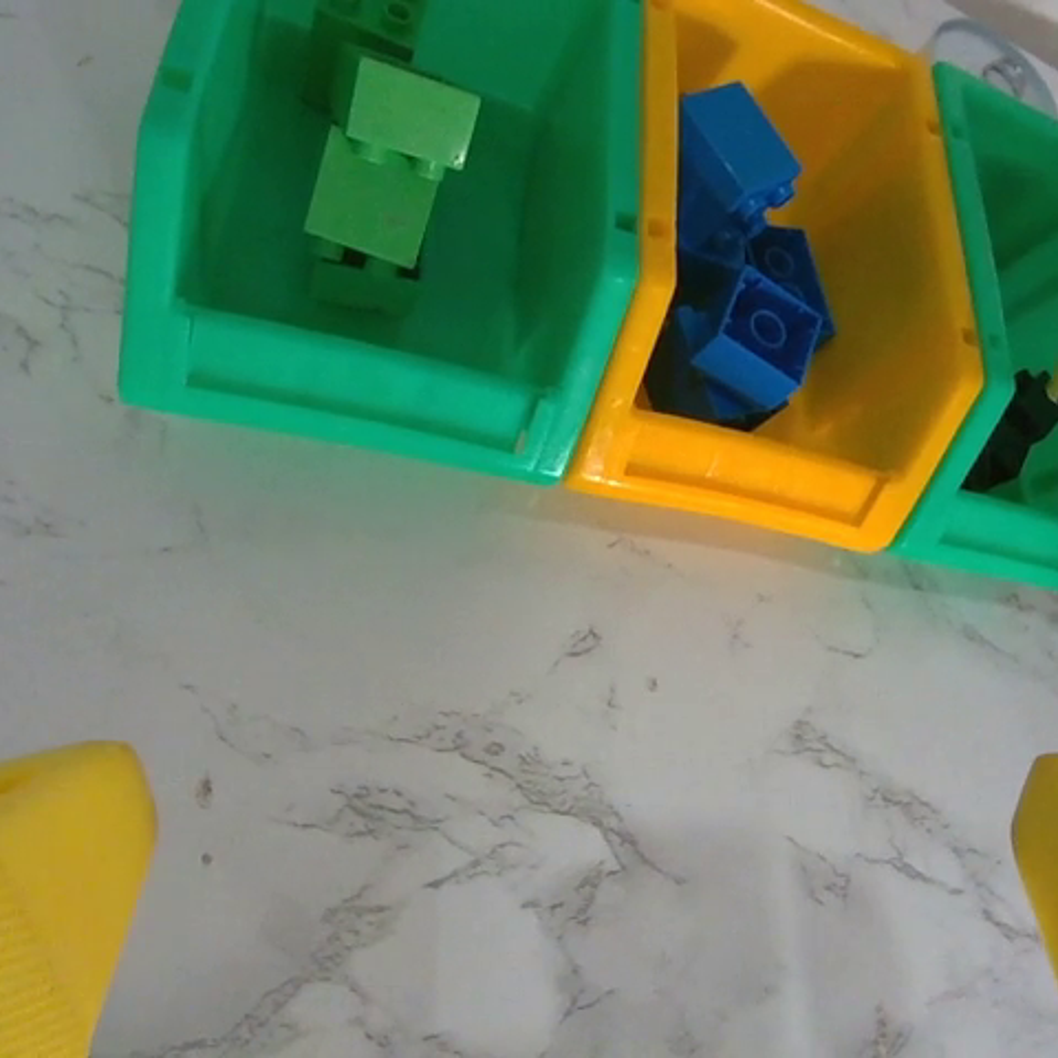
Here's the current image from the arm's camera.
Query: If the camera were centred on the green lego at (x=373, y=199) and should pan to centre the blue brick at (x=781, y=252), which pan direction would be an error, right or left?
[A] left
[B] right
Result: A
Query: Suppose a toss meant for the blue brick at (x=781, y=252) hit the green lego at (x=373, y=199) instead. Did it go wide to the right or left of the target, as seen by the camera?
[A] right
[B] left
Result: B
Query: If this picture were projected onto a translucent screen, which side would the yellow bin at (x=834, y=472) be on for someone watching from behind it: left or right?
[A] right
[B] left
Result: B
